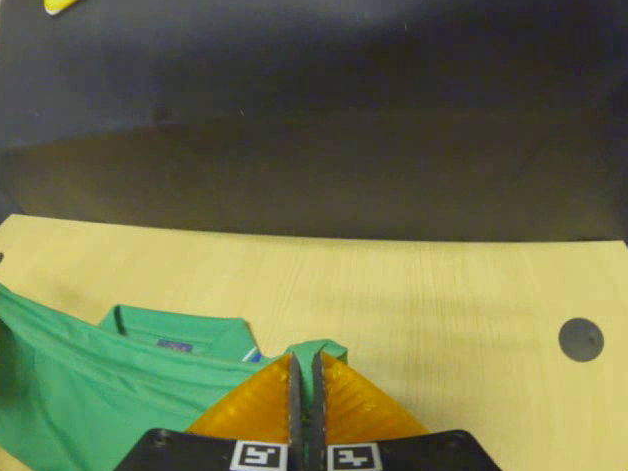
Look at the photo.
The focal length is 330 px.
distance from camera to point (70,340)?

The depth is 0.245 m.

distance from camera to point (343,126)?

The depth is 0.223 m.

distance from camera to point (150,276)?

The depth is 0.332 m.

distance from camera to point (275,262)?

The depth is 0.335 m.

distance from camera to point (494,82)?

The depth is 0.167 m.

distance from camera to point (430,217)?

The depth is 0.295 m.

